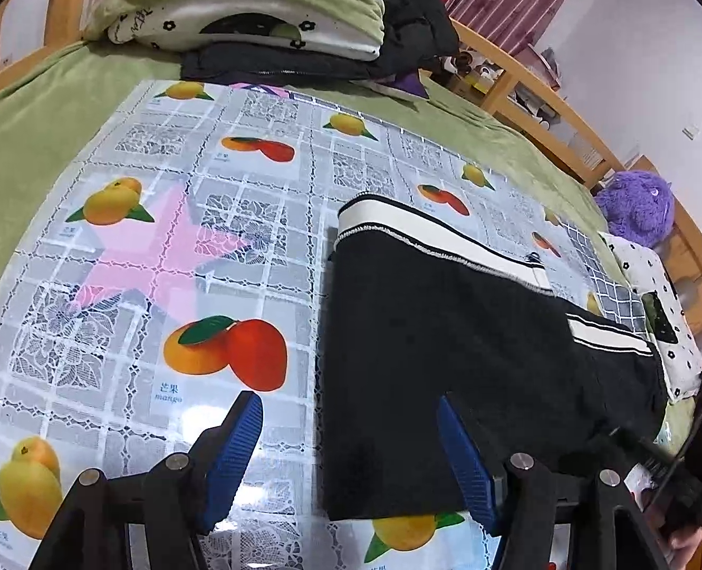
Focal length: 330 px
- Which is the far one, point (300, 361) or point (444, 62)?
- The farther one is point (444, 62).
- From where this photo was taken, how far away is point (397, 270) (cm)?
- I'd say 24.8 centimetres.
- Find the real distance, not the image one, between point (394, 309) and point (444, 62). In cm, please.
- I'd say 190.7 centimetres.
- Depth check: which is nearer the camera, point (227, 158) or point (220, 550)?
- The nearer one is point (220, 550).
